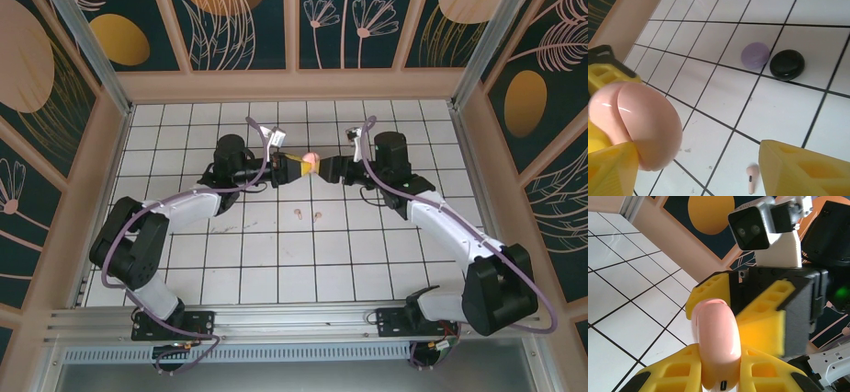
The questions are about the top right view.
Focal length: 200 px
EE-frame delta to the case seen at (640, 124) ... left by 2.5 cm, up by 1.5 cm, forward by 0.1 cm
